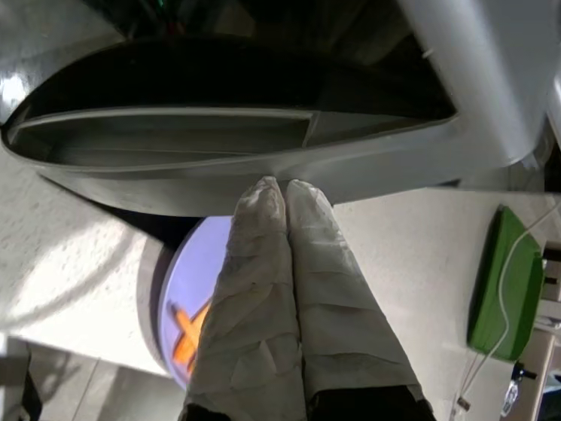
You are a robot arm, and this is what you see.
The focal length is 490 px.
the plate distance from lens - 16.3 in
